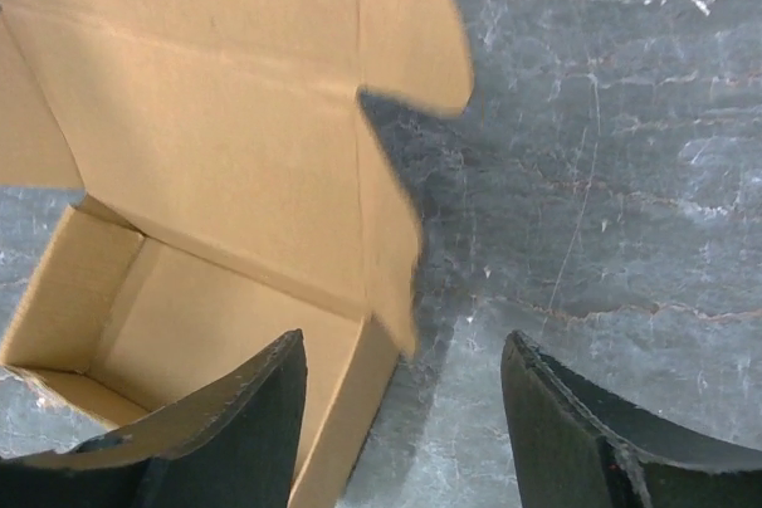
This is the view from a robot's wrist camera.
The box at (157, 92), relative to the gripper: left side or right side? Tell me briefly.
Easy: left.

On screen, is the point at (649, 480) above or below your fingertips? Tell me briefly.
In the photo, the point at (649, 480) is below the fingertips.

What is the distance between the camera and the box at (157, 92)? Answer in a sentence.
It's roughly 7.9 inches from the lens.

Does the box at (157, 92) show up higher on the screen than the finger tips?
Yes.

